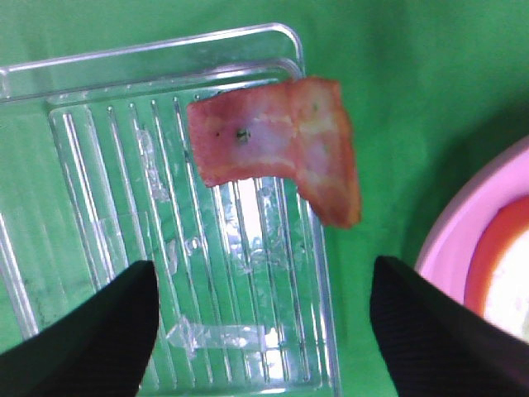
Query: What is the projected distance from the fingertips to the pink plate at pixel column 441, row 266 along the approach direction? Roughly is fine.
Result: 7cm
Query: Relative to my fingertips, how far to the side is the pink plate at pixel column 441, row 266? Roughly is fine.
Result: 9cm to the right
